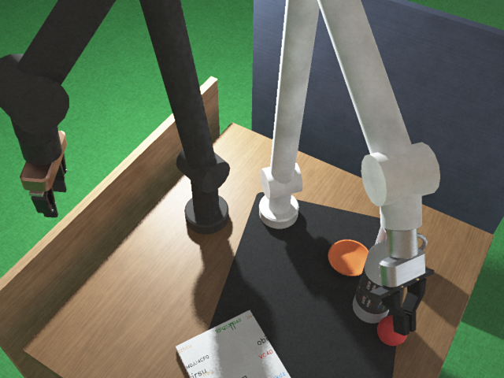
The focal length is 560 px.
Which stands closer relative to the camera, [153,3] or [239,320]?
[153,3]

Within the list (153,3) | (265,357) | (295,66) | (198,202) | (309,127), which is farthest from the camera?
(309,127)

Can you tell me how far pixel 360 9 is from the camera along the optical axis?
0.743 meters

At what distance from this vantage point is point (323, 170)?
1.442 metres

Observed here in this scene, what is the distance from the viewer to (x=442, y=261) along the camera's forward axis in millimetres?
1266

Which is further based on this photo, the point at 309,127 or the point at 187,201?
the point at 309,127

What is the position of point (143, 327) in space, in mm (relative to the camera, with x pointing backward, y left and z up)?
(-1151, 224, -288)

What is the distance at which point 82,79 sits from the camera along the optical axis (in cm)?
260.2

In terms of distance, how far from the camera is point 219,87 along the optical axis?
2577 mm

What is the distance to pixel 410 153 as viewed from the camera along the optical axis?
0.717 meters

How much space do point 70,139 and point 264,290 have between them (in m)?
1.453

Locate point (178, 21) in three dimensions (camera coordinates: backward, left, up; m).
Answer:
(-0.865, 0.115, 0.261)

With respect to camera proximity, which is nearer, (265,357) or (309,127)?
(265,357)

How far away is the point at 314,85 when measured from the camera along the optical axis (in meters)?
1.476

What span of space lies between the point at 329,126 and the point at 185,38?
2.384 feet

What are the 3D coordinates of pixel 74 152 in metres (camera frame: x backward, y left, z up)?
(-2.299, 0.735, 0.152)

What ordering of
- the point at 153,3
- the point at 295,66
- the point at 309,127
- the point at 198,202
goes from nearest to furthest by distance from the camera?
the point at 153,3 → the point at 295,66 → the point at 198,202 → the point at 309,127

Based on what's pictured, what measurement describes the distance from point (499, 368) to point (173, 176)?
3.825 ft

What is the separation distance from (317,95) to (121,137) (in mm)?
1132

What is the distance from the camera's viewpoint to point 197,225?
128.3 centimetres

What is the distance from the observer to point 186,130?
1058 mm

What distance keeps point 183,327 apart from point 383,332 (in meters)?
0.406

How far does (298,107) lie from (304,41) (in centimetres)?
15.4
